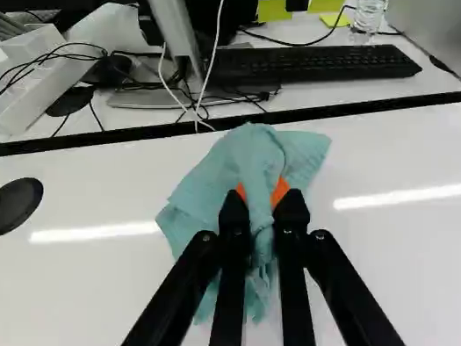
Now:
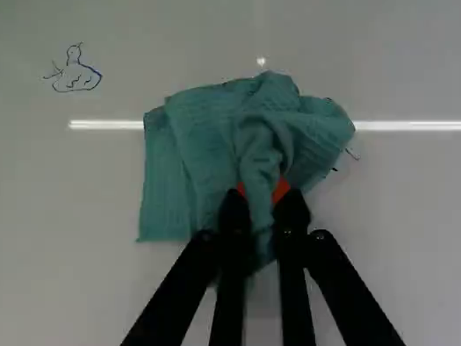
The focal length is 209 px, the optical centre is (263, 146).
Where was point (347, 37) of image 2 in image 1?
hidden
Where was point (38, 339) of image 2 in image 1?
out of view
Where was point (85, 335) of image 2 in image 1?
out of view
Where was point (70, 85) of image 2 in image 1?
out of view
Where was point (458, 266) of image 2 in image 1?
out of view
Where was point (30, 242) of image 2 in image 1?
out of view
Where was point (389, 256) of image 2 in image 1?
out of view
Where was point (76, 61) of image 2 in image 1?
out of view
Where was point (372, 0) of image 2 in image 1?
hidden
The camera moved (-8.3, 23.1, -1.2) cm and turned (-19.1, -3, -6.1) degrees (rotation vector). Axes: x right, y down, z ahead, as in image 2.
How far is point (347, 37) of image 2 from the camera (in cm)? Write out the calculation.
In image 1: hidden, so can't triangulate
Depth ≈ 27.0 cm
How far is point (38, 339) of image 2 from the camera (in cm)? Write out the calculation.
In image 1: out of view, so can't triangulate
Depth ≈ 16.5 cm
